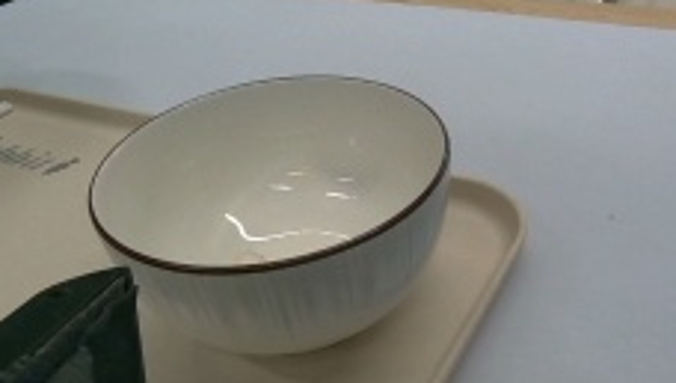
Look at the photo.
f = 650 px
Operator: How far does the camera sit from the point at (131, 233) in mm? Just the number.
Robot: 220
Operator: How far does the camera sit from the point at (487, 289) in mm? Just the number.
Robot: 228
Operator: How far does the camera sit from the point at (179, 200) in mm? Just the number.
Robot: 247
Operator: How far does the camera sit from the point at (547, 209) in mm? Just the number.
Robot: 282
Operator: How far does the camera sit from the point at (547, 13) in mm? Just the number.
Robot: 597
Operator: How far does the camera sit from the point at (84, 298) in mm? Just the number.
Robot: 81
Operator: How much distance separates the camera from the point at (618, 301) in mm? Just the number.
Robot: 230
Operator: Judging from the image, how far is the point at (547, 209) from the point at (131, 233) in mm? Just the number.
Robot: 173
